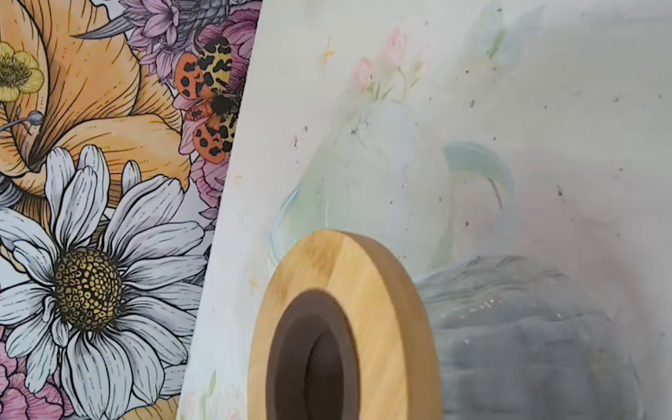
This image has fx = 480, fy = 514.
In terms of depth, which comes first from the camera: the surface at 44,282 or the surface at 648,361? Answer in a sentence.
Of the two, the surface at 44,282 and the surface at 648,361, the one nearest the camera is the surface at 648,361.
What's nearer the camera in this picture, the surface at 407,34 or the surface at 507,177? Answer in a sentence.
Depth-wise, of the surface at 407,34 and the surface at 507,177, the nearer is the surface at 507,177.
how far behind the surface at 579,18, depth-wise, is the surface at 216,244? Answer in a sentence.
The surface at 216,244 sits deeper in the scene than the surface at 579,18, by 373 mm.
Give the depth of the surface at 344,289 relative to the camera. Answer in a sentence.
As far as I can tell, the surface at 344,289 is 150 mm from the camera.
Quick check: how far is the surface at 216,244 from the surface at 579,18? Answer in a sentence.
Between the surface at 216,244 and the surface at 579,18, the distance is 470 mm.
